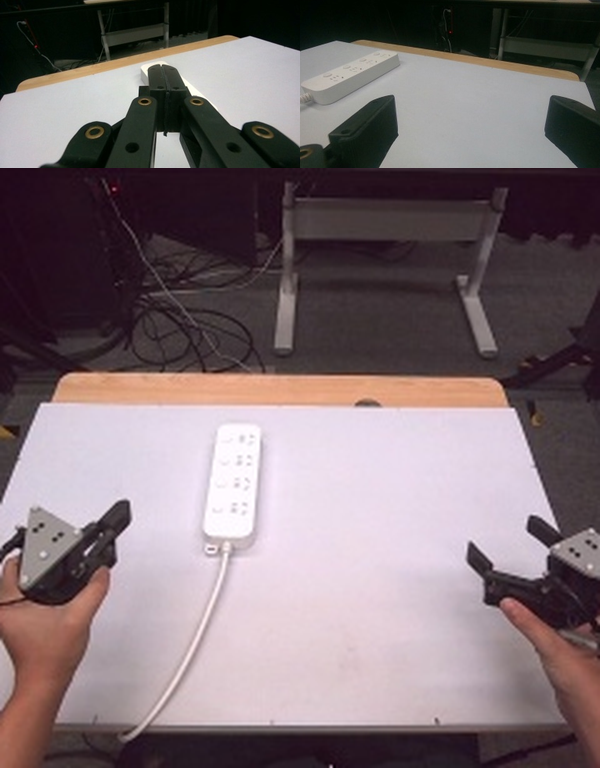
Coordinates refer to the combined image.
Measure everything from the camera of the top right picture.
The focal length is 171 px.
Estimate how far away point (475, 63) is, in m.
0.483
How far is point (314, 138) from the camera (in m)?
0.238
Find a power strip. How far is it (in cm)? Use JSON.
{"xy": [350, 76], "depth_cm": 33.2}
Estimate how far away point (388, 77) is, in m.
0.390
